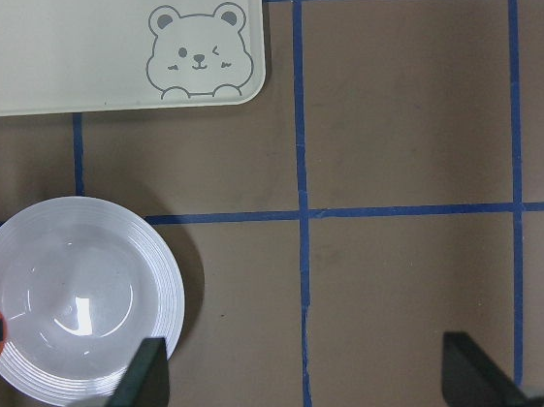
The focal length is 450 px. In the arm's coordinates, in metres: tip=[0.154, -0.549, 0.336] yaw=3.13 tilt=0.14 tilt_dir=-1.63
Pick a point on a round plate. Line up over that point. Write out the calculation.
Round plate: at (82, 279)
Where the gripper would land: (279, 244)
Offset right in the image ≈ -0.216 m
Offset up in the image ≈ -0.035 m
Image right, in the arm's axes = (cos(yaw), sin(yaw)) = (cos(3.13), sin(3.13)) = (-1.000, 0.012)
Image up, in the arm's axes = (-sin(yaw), cos(yaw)) = (-0.012, -1.000)
Move = offset right × image right + offset up × image up = -0.216 × (-1.000, 0.012) + (-0.035) × (-0.012, -1.000) = (0.216, 0.032) m
Goal = tip + move = (0.154, -0.549) + (0.216, 0.032) = (0.370, -0.517) m
Length of the move = √(0.216² + 0.032²) = 0.218 m
Already lined up (within 0.02 m)? 0.218 ≥ 0.02, so no
